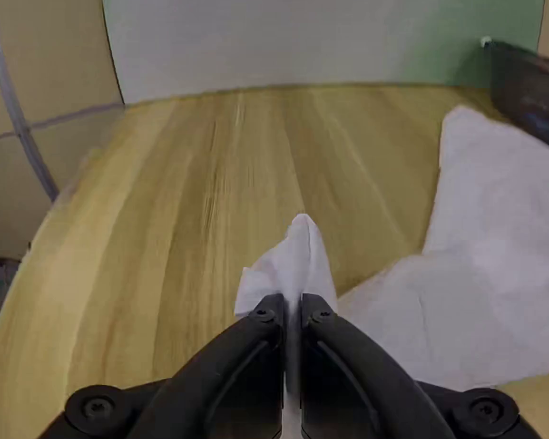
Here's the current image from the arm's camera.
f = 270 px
Measured from the camera, point (188, 355) is eighteen centimetres away.
Relative to the camera, point (144, 132) sits at a depth of forty-three centimetres.
In this image, the depth of point (454, 113) is roughly forty centimetres.
Point (233, 361) is at a depth of seven centimetres.
Measured from the camera, point (447, 63) is forty-eight centimetres away.
In terms of distance to the camera, between point (171, 236) and point (135, 25) the larger belongs to point (135, 25).
